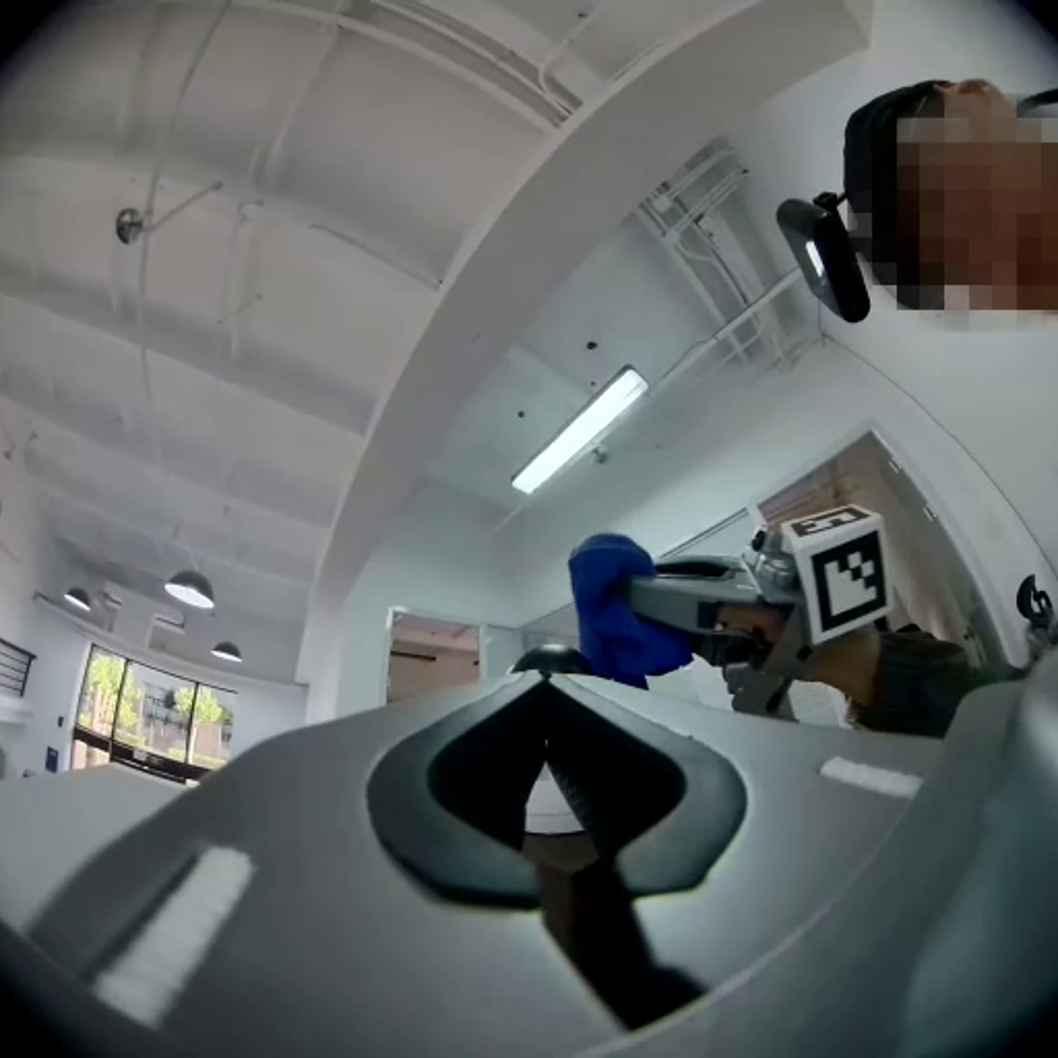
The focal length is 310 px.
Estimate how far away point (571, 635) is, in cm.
309.2
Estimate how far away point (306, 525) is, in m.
2.856
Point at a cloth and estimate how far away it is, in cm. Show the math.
Location: (616, 604)
Edges: (585, 541), (649, 676)
Apparent size = sqrt((649 - 585)^2 + (676 - 541)^2) = 149 px
True size ≈ 11.4 cm
Distance from the camera = focal length * true size / apparent size = 310 * 11.4 / 149 = 23.7 cm
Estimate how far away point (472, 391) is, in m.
0.842
